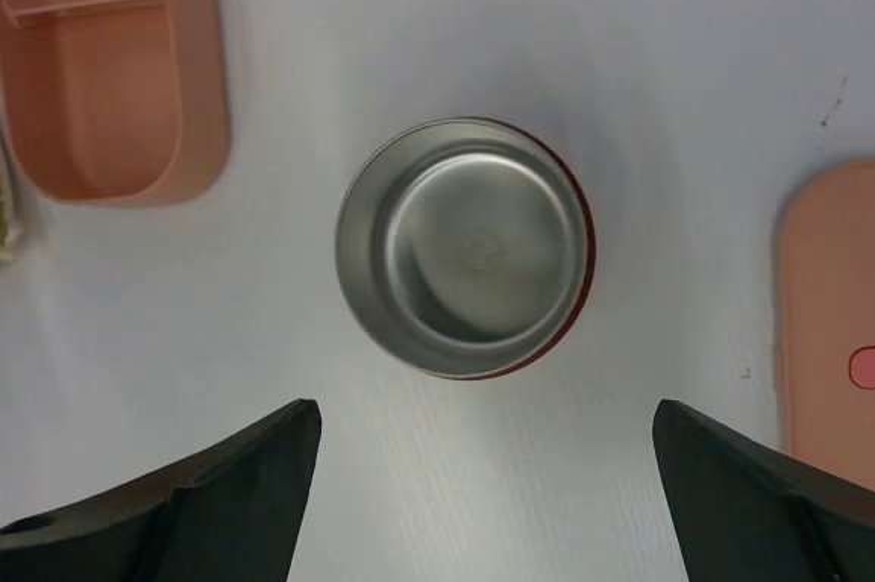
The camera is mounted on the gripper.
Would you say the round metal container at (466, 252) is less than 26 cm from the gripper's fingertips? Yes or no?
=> Yes.
